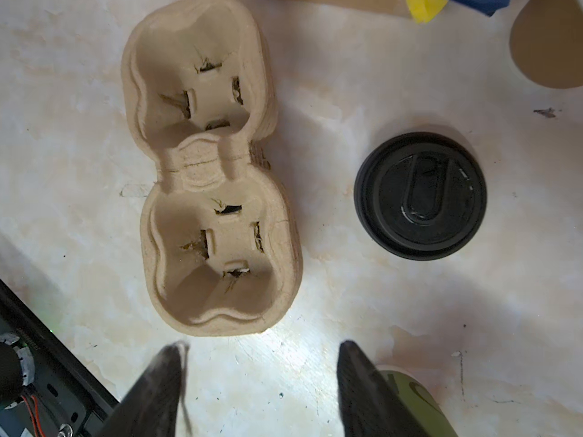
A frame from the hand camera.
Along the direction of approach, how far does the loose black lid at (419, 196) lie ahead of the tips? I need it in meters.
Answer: About 0.127 meters.
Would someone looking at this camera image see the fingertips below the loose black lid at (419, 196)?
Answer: Yes.
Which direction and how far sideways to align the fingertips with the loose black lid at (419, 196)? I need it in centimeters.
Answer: Right 11.8 centimeters.
